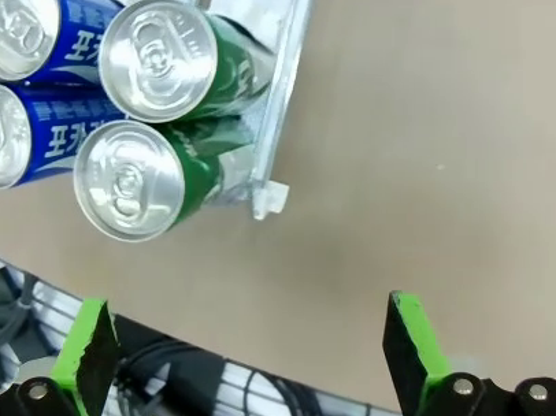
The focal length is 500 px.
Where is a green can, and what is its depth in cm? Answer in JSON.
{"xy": [143, 177], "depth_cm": 19.9}
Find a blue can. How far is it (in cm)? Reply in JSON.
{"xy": [43, 26], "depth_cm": 20.6}
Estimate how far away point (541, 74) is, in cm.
28.7
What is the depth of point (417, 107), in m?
0.308
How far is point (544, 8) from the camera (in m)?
0.283
